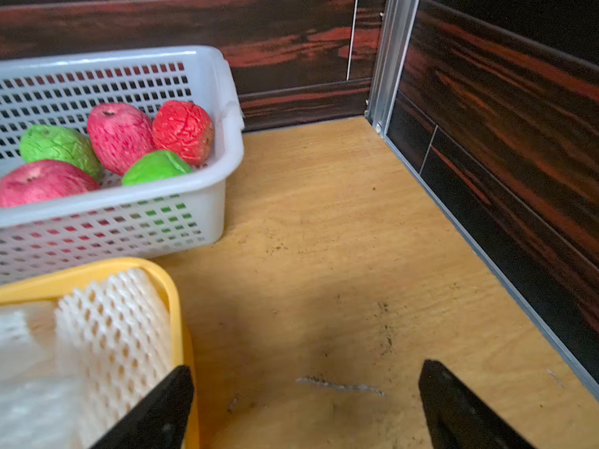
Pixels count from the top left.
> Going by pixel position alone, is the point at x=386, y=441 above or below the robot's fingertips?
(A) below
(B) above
A
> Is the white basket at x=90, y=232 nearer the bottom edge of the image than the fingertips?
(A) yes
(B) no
B
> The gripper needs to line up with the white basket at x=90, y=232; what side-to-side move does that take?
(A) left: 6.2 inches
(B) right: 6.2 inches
A
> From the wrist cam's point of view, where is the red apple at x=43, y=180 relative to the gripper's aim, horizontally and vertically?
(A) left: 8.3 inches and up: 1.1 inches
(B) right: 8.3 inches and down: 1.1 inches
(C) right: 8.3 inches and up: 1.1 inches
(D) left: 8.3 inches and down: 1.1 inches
A
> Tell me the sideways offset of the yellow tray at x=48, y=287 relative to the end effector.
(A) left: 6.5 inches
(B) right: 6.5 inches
A
